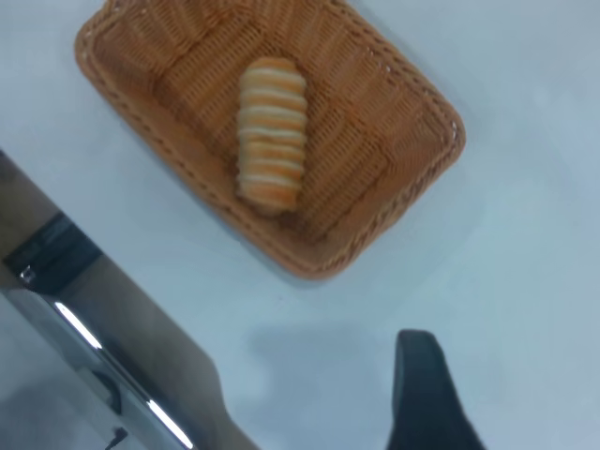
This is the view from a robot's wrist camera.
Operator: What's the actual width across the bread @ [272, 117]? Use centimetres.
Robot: 6.0 centimetres.
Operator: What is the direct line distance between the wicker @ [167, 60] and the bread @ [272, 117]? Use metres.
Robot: 0.130 metres.
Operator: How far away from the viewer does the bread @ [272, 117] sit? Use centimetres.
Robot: 50.5 centimetres.
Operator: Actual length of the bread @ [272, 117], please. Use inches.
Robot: 5.7 inches.
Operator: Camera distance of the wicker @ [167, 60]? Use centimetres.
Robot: 55.3 centimetres.
